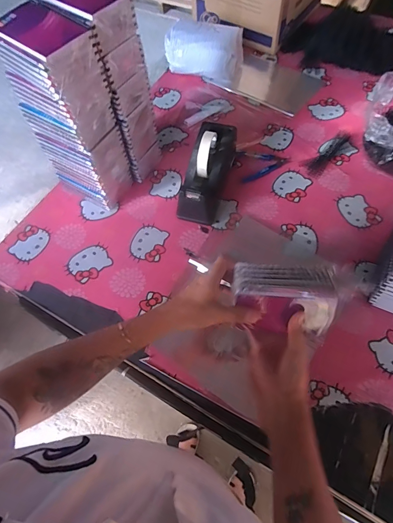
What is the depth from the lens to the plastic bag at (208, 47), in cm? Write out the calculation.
Edges: (164, 50), (243, 50)
Real size across the line of sight ≈ 20.8 cm
Size in pixels = 243 − 164 = 79 px
Focal length ≈ 340 px
Distance from the camera = focal length × real size ÷ size in pixels = 340 × 20.8 ÷ 79 = 89.5 cm
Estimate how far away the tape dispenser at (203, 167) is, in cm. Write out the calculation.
Edges: (223, 124), (191, 222)
Real size across the line of sight ≈ 21.0 cm
Size in pixels = √((223 − 191)² + (222 − 124)²) = 103 px
Distance from the camera = focal length × real size ÷ size in pixels = 340 × 21.0 ÷ 103 = 69.3 cm
